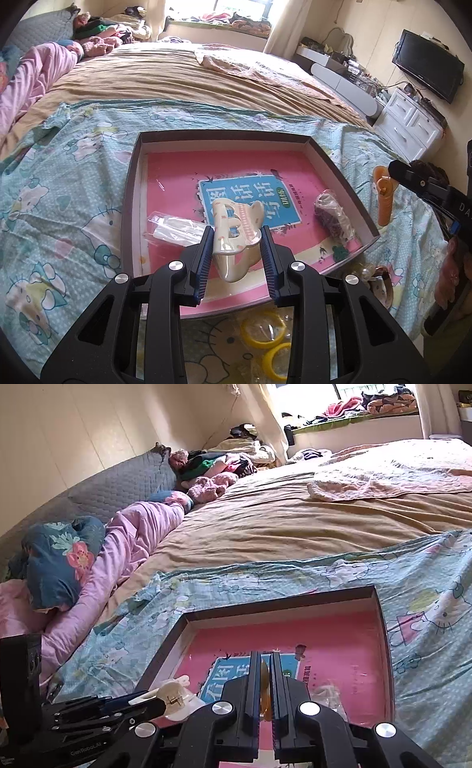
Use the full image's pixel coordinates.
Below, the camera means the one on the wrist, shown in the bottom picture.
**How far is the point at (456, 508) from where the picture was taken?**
14.0 in

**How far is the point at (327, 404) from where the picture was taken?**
94.3 in

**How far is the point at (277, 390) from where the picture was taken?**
97.1 in

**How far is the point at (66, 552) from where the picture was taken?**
23.9 in

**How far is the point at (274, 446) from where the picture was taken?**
86.9 in

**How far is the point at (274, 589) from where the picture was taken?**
16.6 in

